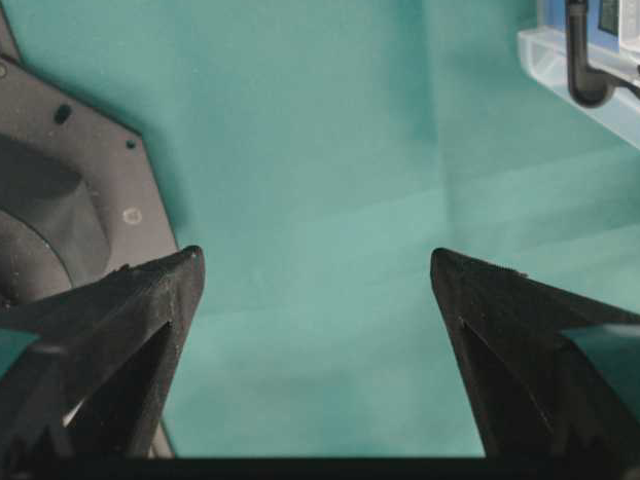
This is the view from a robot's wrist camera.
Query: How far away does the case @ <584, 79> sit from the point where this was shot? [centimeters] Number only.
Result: 31.2
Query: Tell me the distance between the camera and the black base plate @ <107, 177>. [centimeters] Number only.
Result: 39.6
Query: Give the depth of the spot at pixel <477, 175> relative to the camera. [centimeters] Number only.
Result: 44.7
